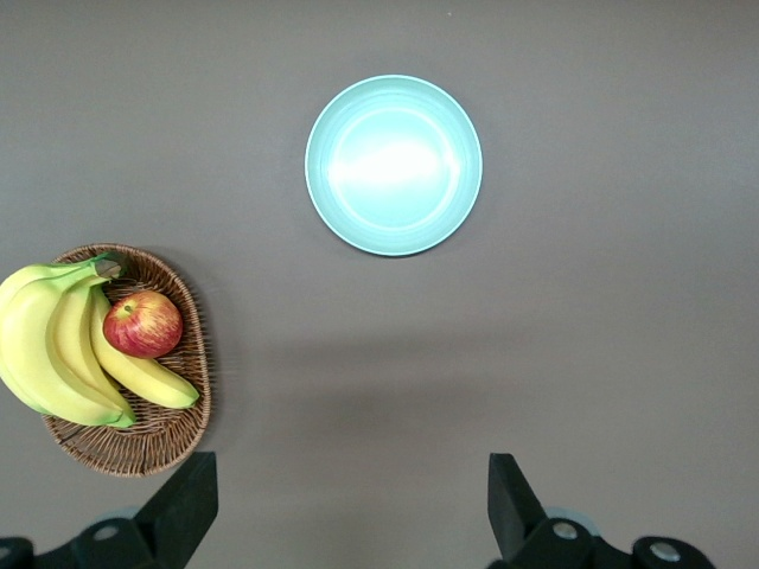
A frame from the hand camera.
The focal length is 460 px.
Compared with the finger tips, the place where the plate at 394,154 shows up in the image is higher.
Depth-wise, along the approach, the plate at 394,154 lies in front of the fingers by 0.38 metres.
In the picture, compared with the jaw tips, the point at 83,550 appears lower.
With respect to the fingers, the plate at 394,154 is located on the right.
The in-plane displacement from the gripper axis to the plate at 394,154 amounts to 0.02 metres to the right and 0.18 metres up.
